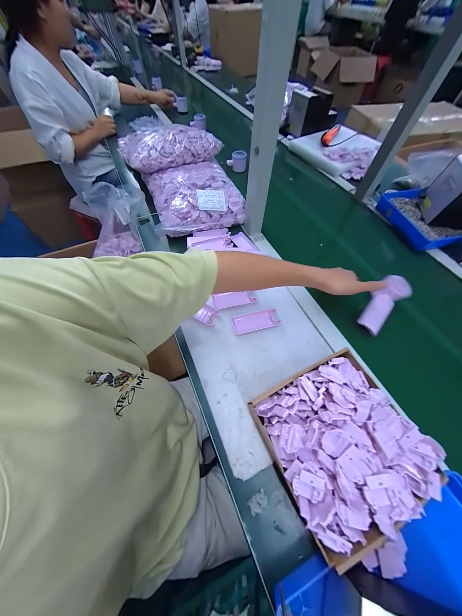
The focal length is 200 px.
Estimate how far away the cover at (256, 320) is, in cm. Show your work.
Edge pixels: (233, 326), (279, 316)
Real span ~ 10.6 cm
Span in pixels = sqrt((279 - 233)**2 + (326 - 316)**2) = 47 px
Depth = focal length * real span / span in pixels = 200 * 10.6 / 47 = 45.1 cm
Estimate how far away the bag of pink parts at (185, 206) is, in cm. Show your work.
Edge pixels: (155, 208), (238, 189)
Real span ~ 26.6 cm
Span in pixels = sqrt((238 - 155)**2 + (208 - 189)**2) = 85 px
Depth = focal length * real span / span in pixels = 200 * 26.6 / 85 = 62.6 cm
